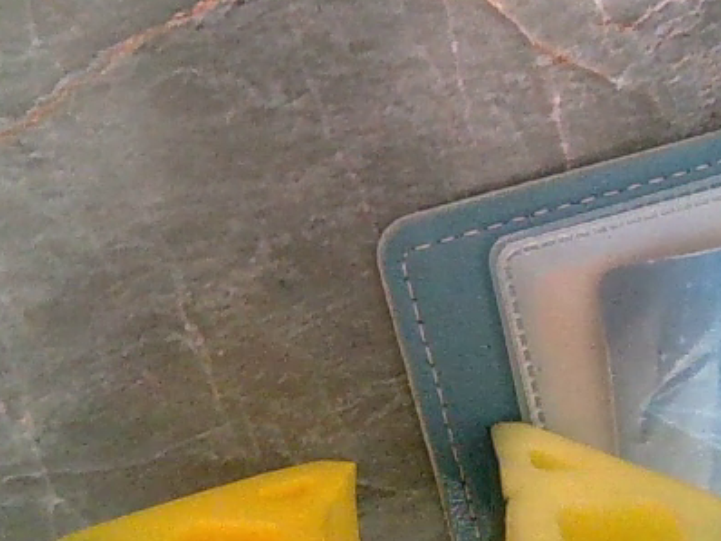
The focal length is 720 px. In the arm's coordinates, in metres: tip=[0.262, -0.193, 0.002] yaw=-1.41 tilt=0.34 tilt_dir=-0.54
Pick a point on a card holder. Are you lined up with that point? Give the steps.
Card holder: at (433, 252)
Going straight down, the gripper lands at: (414, 461)
Gap right in the picture ≈ 0.004 m
Gap up in the picture ≈ 0.029 m
Picture right, in the arm's axes = (cos(yaw), sin(yaw)) = (cos(-1.41), sin(-1.41)) = (0.160, -0.987)
Picture up, in the arm's axes = (-sin(yaw), cos(yaw)) = (0.987, 0.160)
Move = gap right × picture right + gap up × picture up = 0.004 × (0.160, -0.987) + 0.029 × (0.987, 0.160) = (0.029, 0.001) m
Target = tip + move = (0.262, -0.193) + (0.029, 0.001) = (0.291, -0.192) m
Distance to move = √(0.029² + 0.001²) = 0.029 m
Lined up (within 0.02 m)? 0.029 ≥ 0.02, so no
